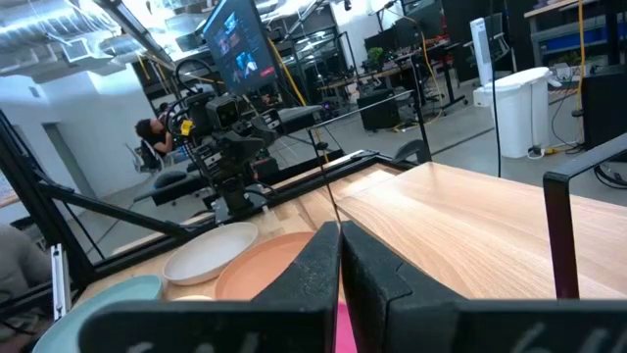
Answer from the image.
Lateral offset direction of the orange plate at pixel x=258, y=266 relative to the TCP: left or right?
left

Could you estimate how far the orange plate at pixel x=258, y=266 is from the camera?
51.2 cm.

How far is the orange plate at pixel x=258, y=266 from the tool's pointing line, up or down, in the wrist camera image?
About 25.7 cm down.

